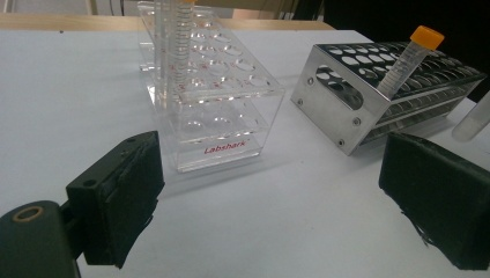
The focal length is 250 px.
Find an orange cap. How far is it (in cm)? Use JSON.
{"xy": [425, 37], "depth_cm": 19.4}
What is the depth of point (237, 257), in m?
0.163
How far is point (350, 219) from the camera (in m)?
0.207
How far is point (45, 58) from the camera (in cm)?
26.3
